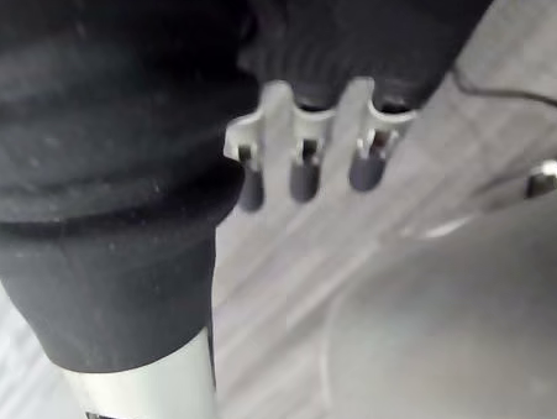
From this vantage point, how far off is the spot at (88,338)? 2.3 in.
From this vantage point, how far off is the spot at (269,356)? 25.1 in.
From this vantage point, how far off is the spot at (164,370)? 2.6 in.
